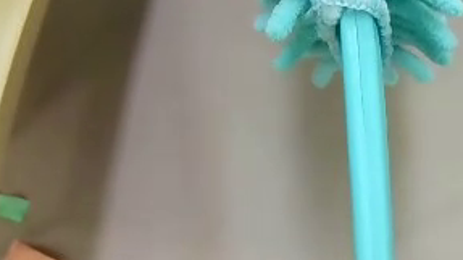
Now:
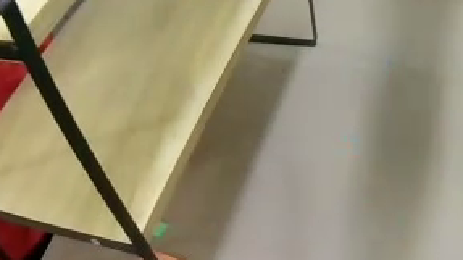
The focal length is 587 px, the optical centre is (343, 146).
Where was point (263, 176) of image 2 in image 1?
[145, 109]
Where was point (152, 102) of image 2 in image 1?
out of view
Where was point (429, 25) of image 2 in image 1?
out of view
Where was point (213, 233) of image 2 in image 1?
[90, 207]
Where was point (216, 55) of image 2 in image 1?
out of view
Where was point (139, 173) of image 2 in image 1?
out of view
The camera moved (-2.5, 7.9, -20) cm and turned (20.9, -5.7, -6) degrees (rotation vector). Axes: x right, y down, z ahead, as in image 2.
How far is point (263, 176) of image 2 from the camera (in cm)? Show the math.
Same point in image 1: (145, 109)
Lens distortion: too large to triangulate
Depth by eye ≈ 61.0 cm
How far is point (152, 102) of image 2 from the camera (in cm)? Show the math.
Same point in image 1: out of view, so can't triangulate
Depth by eye ≈ 46.1 cm
